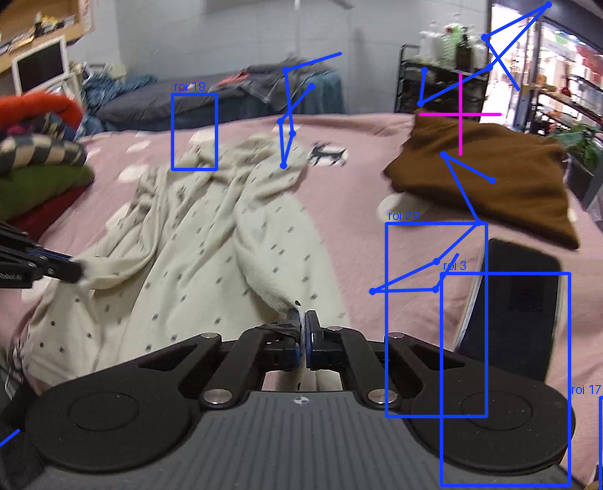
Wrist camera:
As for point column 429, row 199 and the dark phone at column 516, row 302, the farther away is point column 429, row 199.
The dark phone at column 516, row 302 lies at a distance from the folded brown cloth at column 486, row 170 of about 153 millimetres.
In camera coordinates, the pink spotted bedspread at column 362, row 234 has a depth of 275 millimetres.
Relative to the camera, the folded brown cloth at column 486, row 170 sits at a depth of 236 millimetres.
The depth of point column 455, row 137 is 268 millimetres.
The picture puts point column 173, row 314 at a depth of 201 millimetres.
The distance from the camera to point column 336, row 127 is 536 millimetres.
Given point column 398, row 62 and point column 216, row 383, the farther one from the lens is point column 398, row 62.
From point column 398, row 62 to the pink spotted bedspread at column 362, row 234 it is 1406 millimetres.
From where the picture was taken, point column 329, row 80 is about 1121 millimetres away.
